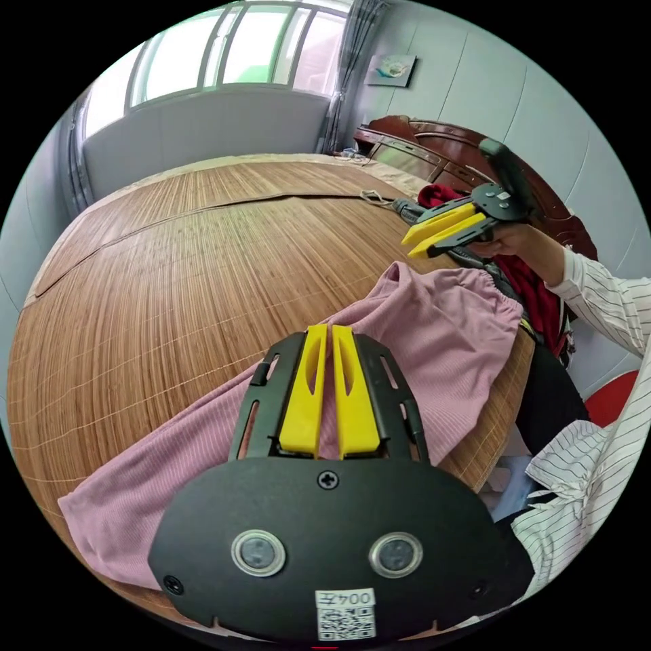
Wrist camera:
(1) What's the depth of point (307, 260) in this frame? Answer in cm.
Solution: 35.1 cm
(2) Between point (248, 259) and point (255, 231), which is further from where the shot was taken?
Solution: Point (255, 231)
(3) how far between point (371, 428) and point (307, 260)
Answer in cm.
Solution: 33.8 cm
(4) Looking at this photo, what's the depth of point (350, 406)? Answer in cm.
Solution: 7.5 cm
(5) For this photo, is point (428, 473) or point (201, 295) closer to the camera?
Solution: Point (428, 473)
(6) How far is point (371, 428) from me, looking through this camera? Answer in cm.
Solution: 6.7 cm
